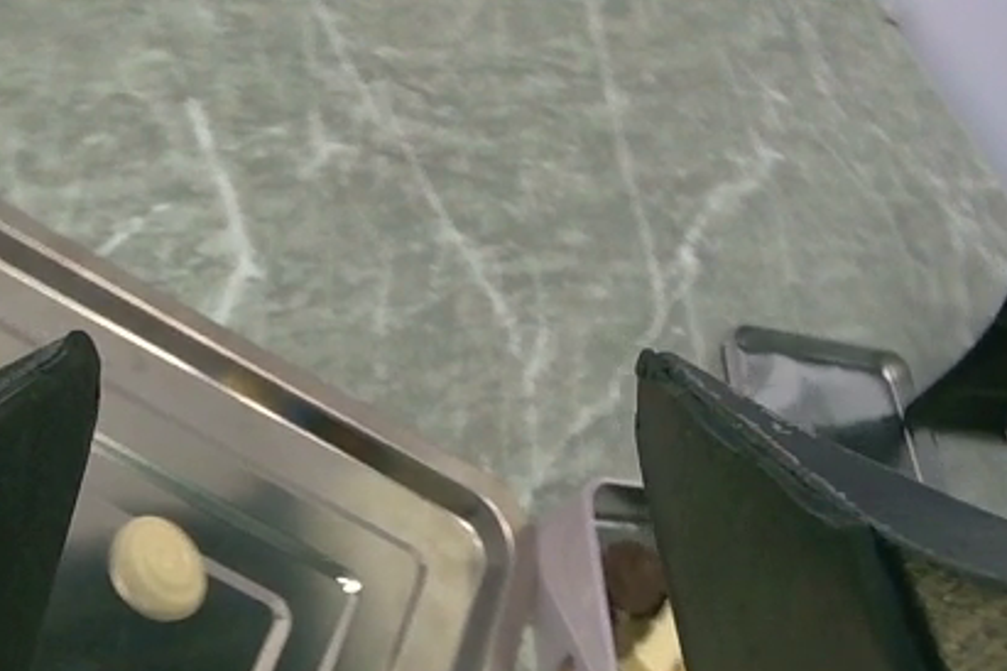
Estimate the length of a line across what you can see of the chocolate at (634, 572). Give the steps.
Actual size ≈ 3.1 cm
Edge pixels: (634, 542), (634, 618)
Apparent size = 618 - 542 = 76 px
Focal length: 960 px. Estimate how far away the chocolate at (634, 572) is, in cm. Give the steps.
Depth = focal length · actual size / apparent size = 960 · 3.1 / 76 = 39.2 cm
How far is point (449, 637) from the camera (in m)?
0.375
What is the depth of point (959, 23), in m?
0.843
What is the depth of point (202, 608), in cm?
34.4
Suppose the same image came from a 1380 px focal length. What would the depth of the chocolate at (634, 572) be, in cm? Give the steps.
Depth = focal length · actual size / apparent size = 1380 · 3.1 / 76 = 56.3 cm
